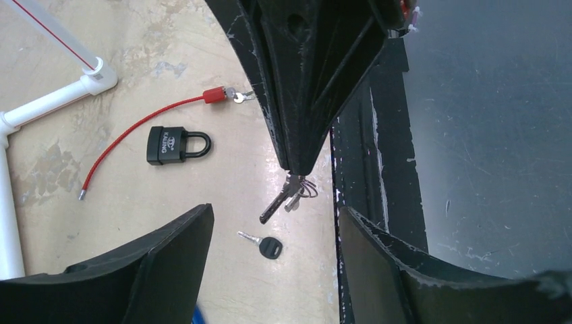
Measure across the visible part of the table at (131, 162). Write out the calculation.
Actual span ≈ 49.9 cm
Edge pixels: (9, 162), (329, 162)
Apparent span = 329 - 9 = 320 px
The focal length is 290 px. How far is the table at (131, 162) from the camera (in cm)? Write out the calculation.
Distance from the camera = focal length * actual span / apparent span = 290 * 49.9 / 320 = 45.2 cm
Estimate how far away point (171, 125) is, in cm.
45.3
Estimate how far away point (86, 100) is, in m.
0.48
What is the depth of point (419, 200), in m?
0.38
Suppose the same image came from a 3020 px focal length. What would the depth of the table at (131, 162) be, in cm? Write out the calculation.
Distance from the camera = focal length * actual span / apparent span = 3020 * 49.9 / 320 = 470.9 cm
